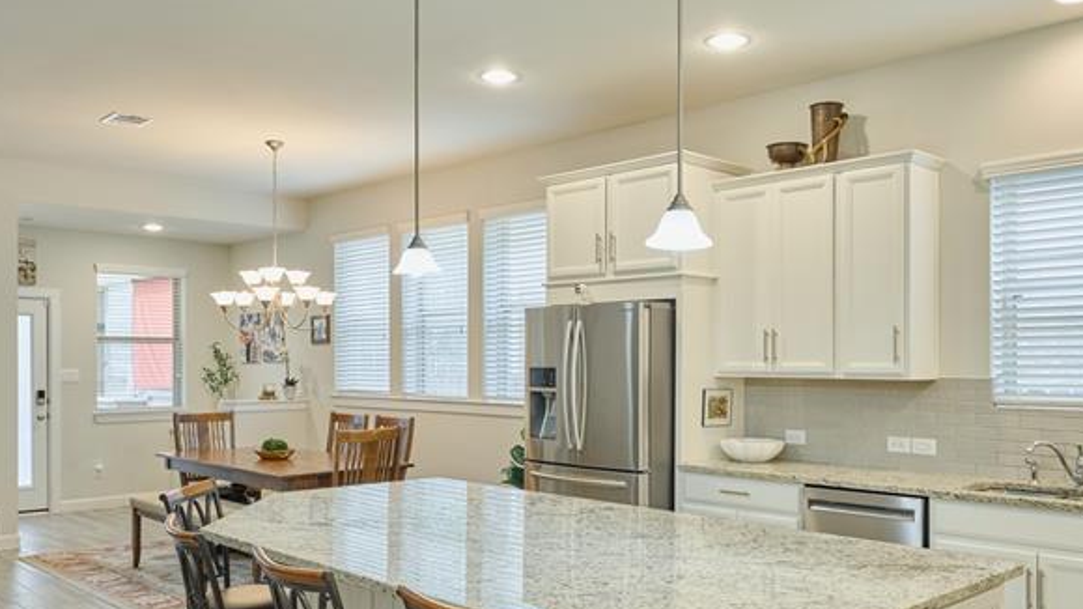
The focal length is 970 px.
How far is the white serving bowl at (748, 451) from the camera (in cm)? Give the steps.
Edge pixels: (718, 448), (785, 450)
True size ≈ 33.5 cm
Apparent size = √((785 − 718)² + (450 − 448)²) = 67 px
Depth = focal length × true size / apparent size = 970 × 33.5 / 67 = 485.0 cm
